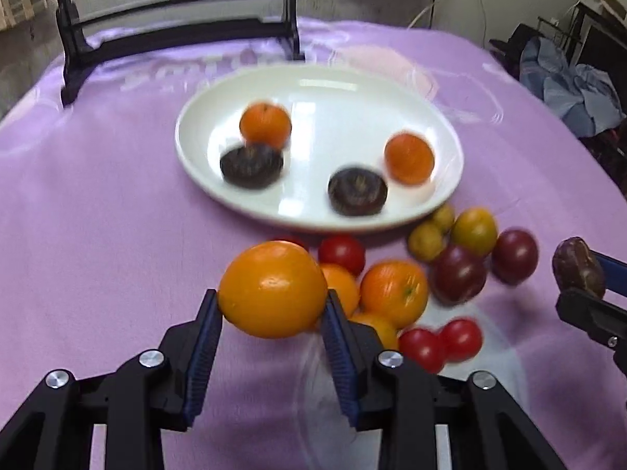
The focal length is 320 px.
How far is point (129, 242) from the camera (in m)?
0.22
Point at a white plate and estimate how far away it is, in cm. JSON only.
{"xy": [345, 113], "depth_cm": 31.8}
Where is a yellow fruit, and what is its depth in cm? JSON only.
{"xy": [273, 290], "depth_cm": 10.0}
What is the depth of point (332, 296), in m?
0.11
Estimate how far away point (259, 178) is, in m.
0.23
